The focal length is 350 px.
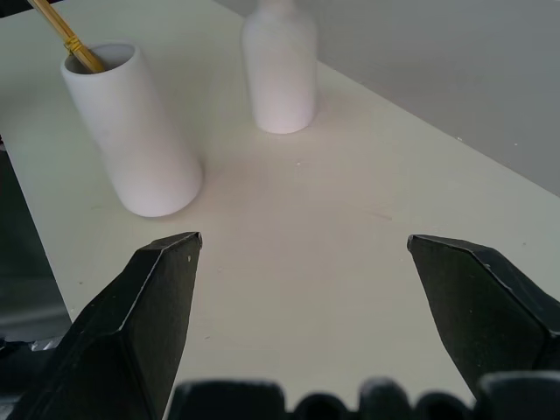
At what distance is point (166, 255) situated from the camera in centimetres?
7.7

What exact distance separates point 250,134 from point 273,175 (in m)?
0.070

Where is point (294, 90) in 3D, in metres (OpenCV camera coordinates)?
(0.020, -0.123, 0.356)

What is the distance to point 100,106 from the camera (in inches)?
9.55

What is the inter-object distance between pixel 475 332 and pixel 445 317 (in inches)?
0.45

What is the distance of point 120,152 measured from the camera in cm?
27.2

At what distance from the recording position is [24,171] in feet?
1.247

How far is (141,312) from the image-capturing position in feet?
0.206

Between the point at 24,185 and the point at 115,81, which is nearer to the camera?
the point at 115,81

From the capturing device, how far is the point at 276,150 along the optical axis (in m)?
0.378

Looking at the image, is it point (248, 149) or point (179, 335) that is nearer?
point (179, 335)

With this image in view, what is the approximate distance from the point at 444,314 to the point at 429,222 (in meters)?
0.246

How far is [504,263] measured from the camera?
2.79 inches

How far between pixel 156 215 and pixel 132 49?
14.3 centimetres

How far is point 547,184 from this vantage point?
1.109ft

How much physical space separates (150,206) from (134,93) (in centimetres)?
11.0

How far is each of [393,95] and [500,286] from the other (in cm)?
41.6

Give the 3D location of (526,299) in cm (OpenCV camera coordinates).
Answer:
(4.6, 1.7, 6.3)

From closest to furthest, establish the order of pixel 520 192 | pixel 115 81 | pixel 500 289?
pixel 500 289, pixel 115 81, pixel 520 192

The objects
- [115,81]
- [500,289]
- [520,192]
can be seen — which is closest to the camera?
[500,289]

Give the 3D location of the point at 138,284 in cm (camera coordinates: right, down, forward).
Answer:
(-2.6, 1.4, 6.6)

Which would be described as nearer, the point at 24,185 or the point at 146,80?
the point at 146,80

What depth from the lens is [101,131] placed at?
0.259m
